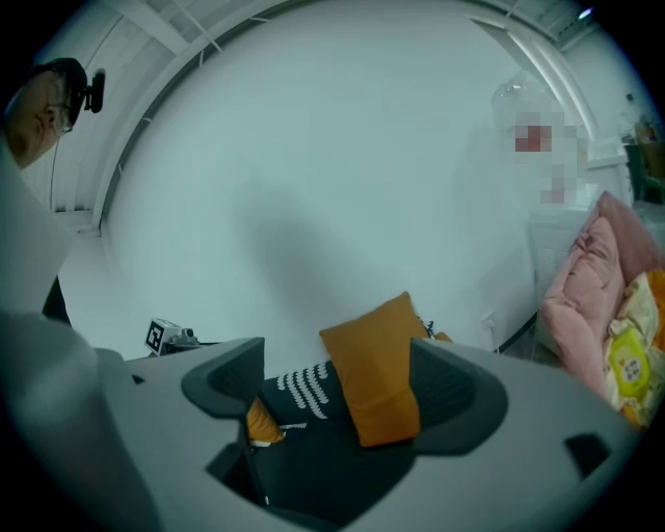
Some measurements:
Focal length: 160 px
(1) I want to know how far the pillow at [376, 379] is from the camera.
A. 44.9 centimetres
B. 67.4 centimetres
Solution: A
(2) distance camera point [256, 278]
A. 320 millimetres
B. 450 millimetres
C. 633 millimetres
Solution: C
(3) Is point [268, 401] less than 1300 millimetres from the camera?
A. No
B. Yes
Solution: B
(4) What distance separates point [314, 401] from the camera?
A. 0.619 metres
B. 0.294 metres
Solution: A
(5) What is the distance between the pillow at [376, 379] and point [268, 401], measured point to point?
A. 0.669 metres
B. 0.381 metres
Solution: A
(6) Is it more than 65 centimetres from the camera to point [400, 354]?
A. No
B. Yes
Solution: A
